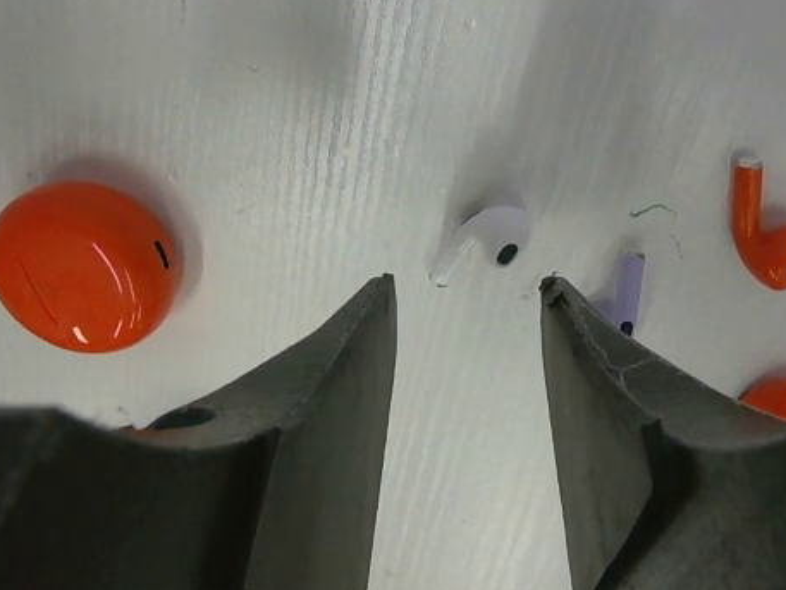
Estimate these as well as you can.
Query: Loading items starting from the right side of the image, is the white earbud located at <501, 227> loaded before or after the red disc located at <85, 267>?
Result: before
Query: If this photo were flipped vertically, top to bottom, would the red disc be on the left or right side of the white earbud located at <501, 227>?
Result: left
